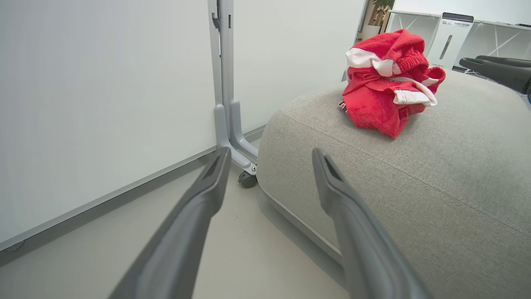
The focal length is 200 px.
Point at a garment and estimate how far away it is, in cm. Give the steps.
Pixel: (380, 83)
Opposite edges: (347, 114), (423, 51)
Size in the image = sqrt((423 - 347)^2 + (114 - 51)^2) = 99 px
Real size ≈ 16.4 cm
Depth = focal length * real size / size in the image = 200 * 16.4 / 99 = 33.1 cm
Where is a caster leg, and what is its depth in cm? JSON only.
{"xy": [247, 181], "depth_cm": 68.2}
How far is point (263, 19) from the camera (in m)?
0.675
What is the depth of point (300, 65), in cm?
93.4
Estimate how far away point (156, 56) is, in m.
0.486
